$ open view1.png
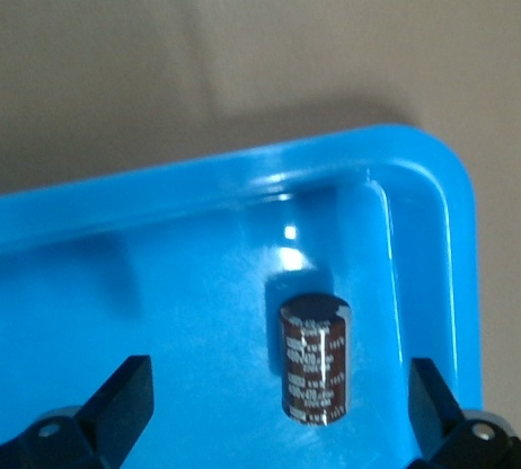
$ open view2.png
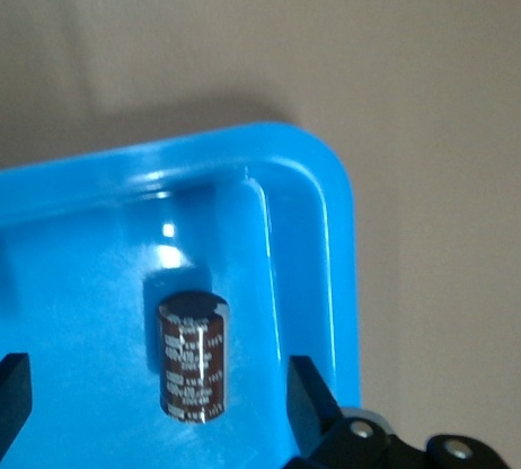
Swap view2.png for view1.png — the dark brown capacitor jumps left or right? right
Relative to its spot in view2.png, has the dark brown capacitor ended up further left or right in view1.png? right
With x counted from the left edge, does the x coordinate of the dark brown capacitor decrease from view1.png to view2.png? yes
